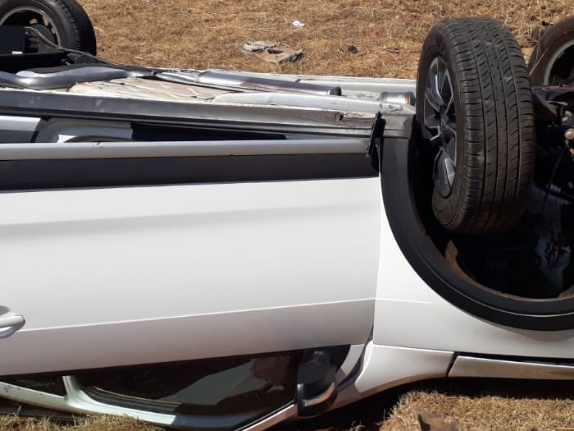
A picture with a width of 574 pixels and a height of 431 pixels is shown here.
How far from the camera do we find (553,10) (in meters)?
10.1

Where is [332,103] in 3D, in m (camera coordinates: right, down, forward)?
(0.18, -0.44, 3.71)

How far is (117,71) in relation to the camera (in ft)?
14.5

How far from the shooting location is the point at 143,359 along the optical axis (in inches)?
123

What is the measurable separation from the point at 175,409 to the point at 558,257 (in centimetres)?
156

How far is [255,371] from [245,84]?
1.40 meters

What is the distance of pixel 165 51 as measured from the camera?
10.0m

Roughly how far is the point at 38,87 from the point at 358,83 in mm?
1473

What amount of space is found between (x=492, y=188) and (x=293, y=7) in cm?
910

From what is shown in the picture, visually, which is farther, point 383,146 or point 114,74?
point 114,74

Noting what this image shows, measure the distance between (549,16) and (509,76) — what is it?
742cm

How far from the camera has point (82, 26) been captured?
528cm

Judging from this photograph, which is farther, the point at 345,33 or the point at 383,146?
the point at 345,33

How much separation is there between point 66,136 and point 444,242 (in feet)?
4.56

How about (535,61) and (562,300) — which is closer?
(562,300)

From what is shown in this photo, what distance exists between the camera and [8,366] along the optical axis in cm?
306

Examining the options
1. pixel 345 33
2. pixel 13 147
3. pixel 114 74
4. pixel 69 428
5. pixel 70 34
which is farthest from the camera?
pixel 345 33

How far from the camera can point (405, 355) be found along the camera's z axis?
334cm

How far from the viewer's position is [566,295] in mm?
3361

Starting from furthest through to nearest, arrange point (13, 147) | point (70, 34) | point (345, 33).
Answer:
point (345, 33), point (70, 34), point (13, 147)

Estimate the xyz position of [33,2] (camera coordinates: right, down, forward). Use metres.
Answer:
(-1.44, -1.21, 5.32)

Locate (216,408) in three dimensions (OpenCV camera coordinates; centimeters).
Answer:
(-25, 69, 350)

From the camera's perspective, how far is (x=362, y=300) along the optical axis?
10.6ft
